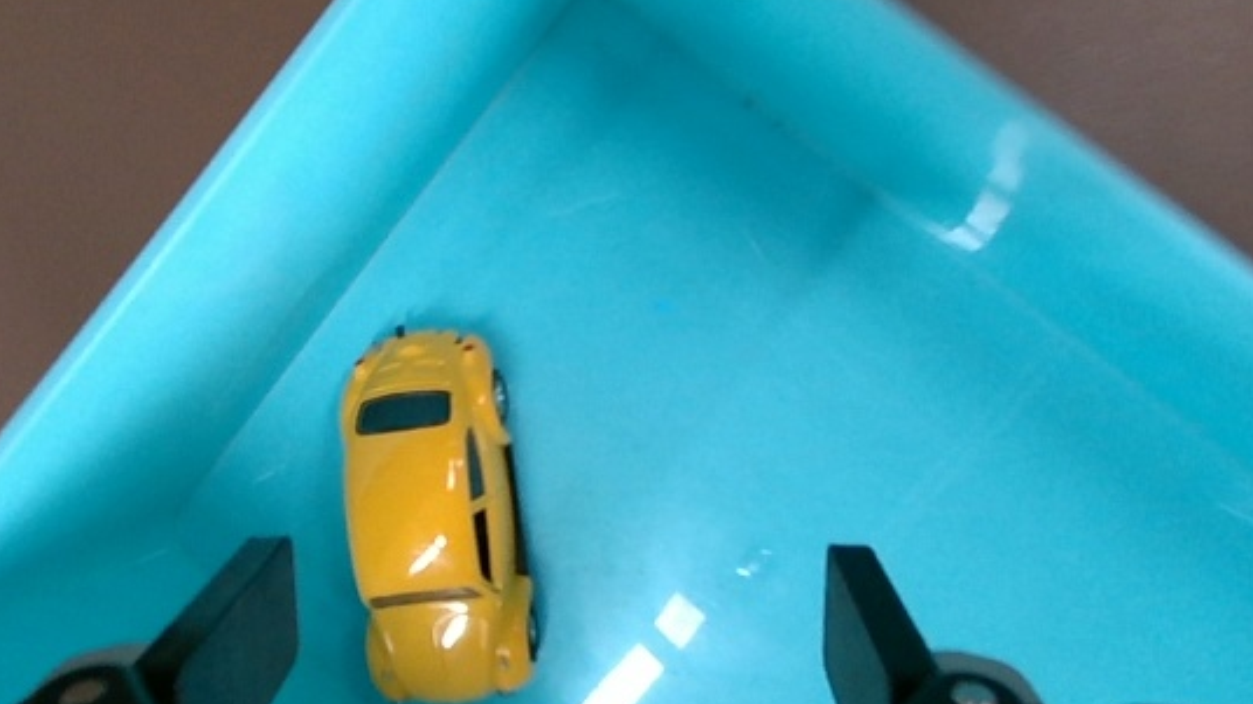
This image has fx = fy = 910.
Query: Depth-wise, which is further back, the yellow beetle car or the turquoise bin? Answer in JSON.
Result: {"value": "yellow beetle car"}
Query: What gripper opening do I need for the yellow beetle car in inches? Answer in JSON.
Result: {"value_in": 1.9}
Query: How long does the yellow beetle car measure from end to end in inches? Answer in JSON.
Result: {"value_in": 4.2}
